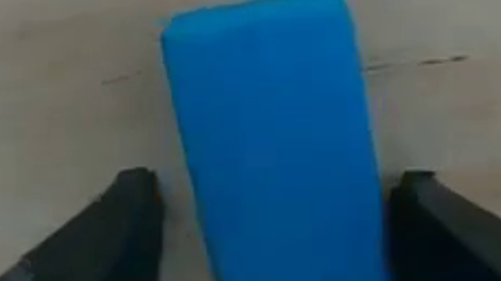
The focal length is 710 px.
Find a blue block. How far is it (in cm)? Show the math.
Pixel: (262, 62)
Endpoints: (212, 257), (382, 221)
Span in the image = √((382 − 212)² + (257 − 221)²) = 174 px
Physical span ≈ 2.4 cm
Depth = focal length × physical span / span in the image = 710 × 2.4 / 174 = 9.8 cm
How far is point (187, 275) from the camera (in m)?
0.115
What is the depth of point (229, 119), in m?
0.094
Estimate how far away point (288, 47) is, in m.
0.092
